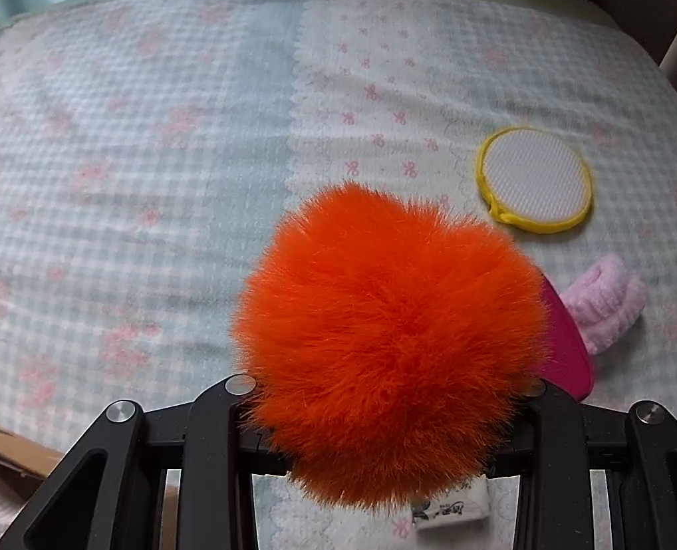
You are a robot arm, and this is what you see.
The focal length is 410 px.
### What's the depth to the magenta pouch (cm)? It may not be in the frame, in which case answer can't see it.
22 centimetres.

### Estimate the true distance between the orange fluffy pompom at (386, 358) and the spot at pixel (59, 75). Give it in cm. It may not be in the frame, in which case answer can't see it.
57 centimetres.

### Give a pixel on a small printed sachet, and its distance along the optical axis in cm. It may not be in the frame, in which case answer can't see it.
(446, 514), 21 centimetres

### Find the difference in distance from the camera, the spot at pixel (404, 515) versus the spot at pixel (215, 531). Give it in cm.
18 centimetres.

### Determine the distance from the spot at pixel (417, 14) to the spot at pixel (133, 14). Give it in cm.
40 centimetres.

